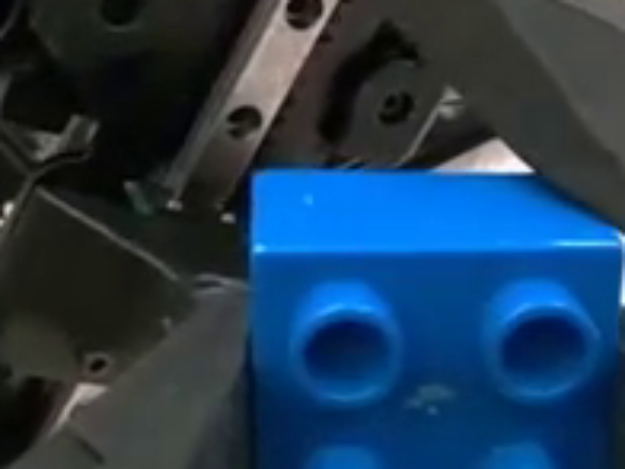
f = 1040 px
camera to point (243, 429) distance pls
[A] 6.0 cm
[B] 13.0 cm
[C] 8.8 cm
C
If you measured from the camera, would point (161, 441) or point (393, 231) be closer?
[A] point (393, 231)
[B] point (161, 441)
B
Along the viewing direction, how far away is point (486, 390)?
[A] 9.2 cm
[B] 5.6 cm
A
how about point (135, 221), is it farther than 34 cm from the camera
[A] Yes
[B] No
B
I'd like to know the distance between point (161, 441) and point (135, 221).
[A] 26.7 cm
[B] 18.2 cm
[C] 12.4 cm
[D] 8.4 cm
D
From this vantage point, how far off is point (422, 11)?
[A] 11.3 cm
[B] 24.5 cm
A
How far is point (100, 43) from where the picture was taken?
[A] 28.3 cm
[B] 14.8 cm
B
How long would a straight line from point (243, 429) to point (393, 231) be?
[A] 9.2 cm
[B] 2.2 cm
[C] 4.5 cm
B
